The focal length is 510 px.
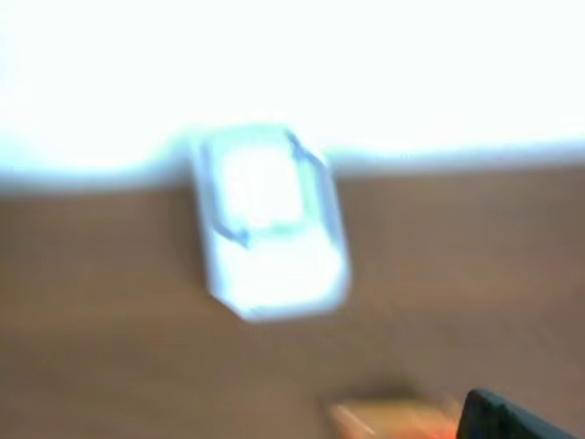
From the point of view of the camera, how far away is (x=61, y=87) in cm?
37.1

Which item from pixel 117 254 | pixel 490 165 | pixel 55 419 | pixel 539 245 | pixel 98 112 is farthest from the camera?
pixel 490 165

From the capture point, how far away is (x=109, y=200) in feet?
1.562

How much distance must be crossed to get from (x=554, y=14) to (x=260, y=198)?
247 millimetres

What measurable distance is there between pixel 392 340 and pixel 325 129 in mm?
191

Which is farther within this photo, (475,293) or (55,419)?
(475,293)

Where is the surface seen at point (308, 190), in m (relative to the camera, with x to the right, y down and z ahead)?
(0.011, -0.022, 0.410)

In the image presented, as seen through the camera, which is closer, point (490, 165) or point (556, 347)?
point (556, 347)

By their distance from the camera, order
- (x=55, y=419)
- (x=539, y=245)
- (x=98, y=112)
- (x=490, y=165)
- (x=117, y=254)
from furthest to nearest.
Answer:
(x=490, y=165) > (x=539, y=245) > (x=117, y=254) > (x=98, y=112) > (x=55, y=419)

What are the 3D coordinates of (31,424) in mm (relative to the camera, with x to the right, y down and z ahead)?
(-202, 160, 360)

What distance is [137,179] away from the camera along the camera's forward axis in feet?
1.579

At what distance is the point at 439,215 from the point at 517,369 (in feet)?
0.501

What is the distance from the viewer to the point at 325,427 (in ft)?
1.285

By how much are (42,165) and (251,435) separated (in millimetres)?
300

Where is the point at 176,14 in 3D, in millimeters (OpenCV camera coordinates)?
(-79, -138, 340)

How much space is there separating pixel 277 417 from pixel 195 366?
77 mm

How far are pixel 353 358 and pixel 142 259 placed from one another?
0.669ft

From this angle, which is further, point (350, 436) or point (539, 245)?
point (539, 245)

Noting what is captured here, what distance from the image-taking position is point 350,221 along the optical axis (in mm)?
495

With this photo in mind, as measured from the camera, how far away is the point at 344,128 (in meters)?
0.465

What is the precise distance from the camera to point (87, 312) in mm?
414

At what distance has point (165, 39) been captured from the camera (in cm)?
35.4

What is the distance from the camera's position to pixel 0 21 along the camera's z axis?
1.042 feet
